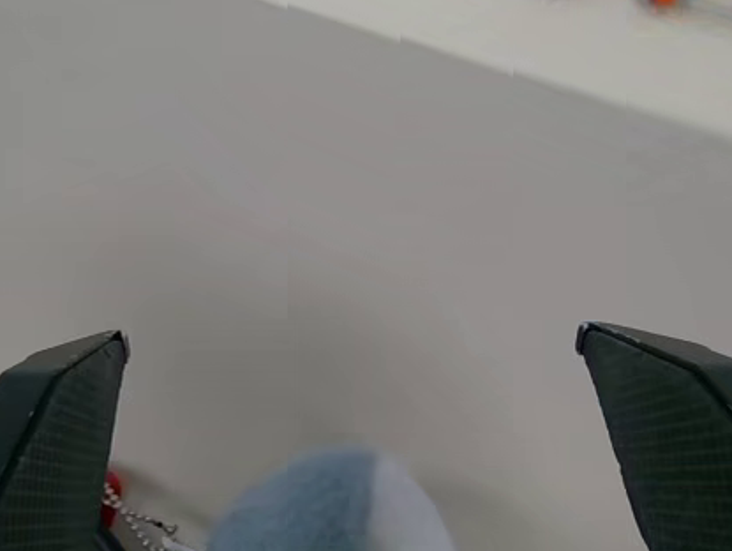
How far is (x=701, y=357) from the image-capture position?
0.09 meters

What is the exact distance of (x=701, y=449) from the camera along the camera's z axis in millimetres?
80

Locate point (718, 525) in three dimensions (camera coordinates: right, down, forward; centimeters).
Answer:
(3.7, 2.6, 7.7)

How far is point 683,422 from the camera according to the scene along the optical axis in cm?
8.3

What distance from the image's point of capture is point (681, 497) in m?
0.08

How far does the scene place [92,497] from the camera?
0.08 metres

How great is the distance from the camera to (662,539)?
3.47 inches

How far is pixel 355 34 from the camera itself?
1.290ft

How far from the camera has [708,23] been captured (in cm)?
43.3

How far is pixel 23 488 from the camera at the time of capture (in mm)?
62

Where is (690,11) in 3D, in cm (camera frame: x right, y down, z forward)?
(19.0, -15.6, 44.1)
